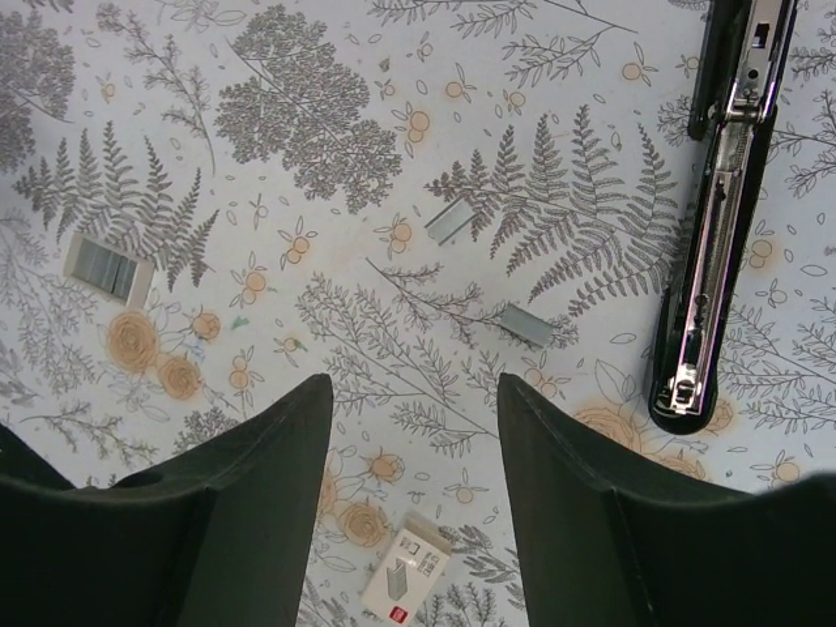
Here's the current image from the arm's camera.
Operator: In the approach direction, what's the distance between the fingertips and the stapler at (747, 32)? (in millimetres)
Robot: 147 mm.
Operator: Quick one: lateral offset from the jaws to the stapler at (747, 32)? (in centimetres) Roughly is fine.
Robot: Right 14 cm.
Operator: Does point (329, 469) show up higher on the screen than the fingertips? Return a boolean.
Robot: False.
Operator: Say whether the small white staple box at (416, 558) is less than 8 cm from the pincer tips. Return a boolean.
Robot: False
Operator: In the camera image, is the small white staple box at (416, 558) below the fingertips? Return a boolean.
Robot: True.
